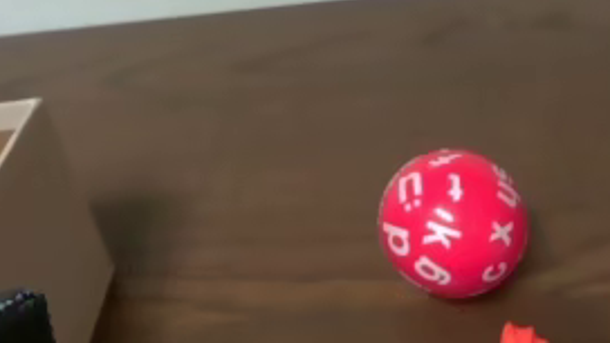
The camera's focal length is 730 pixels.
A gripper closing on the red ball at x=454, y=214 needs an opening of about 58 millimeters.
